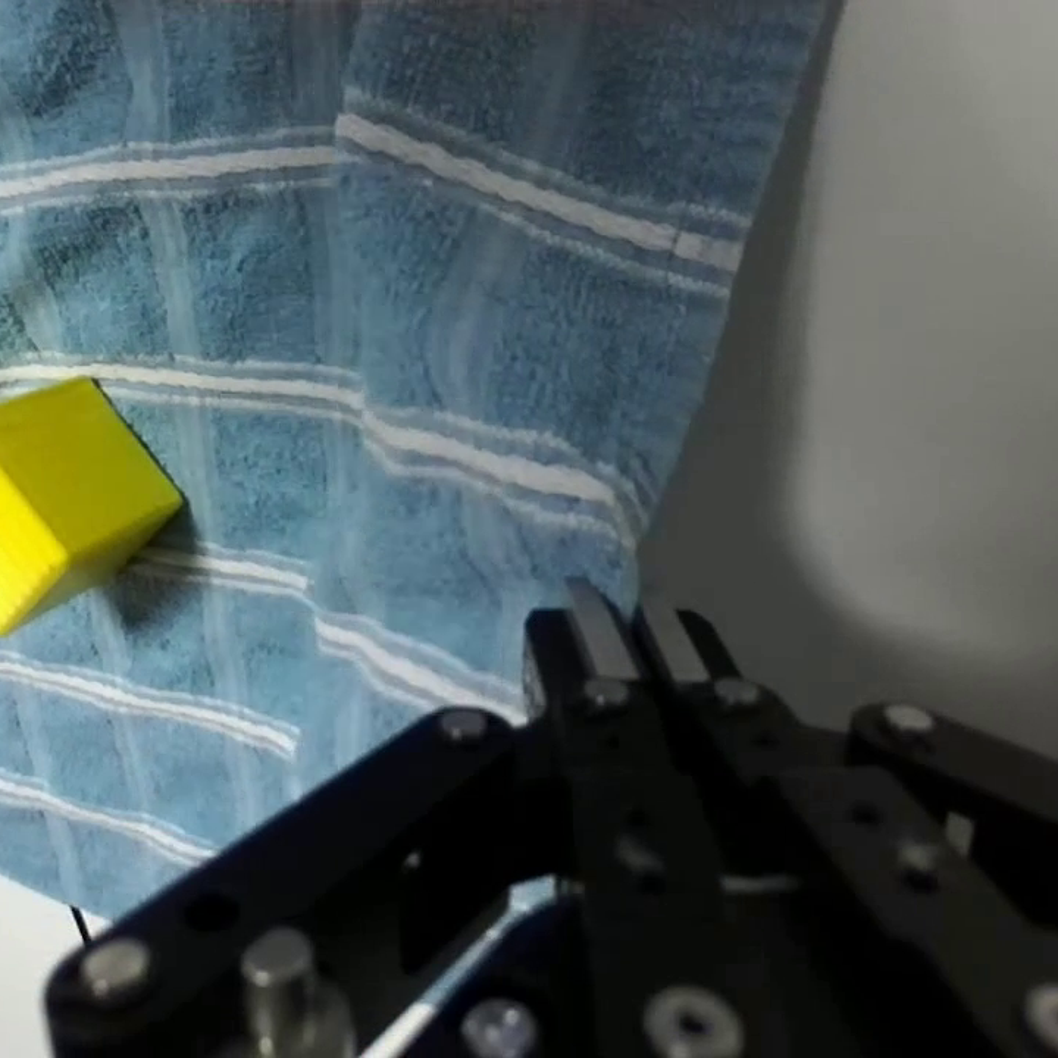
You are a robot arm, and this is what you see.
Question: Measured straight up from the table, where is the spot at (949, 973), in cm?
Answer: Its height is 15.7 centimeters.

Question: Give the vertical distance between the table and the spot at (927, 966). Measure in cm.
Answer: Its height is 15.6 centimeters.

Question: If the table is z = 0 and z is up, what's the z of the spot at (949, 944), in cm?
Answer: Its height is 15.3 centimeters.

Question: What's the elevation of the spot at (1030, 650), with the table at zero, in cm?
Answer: It's 0.0 centimeters up.

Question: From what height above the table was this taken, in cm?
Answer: The camera is at 22.2 centimeters.

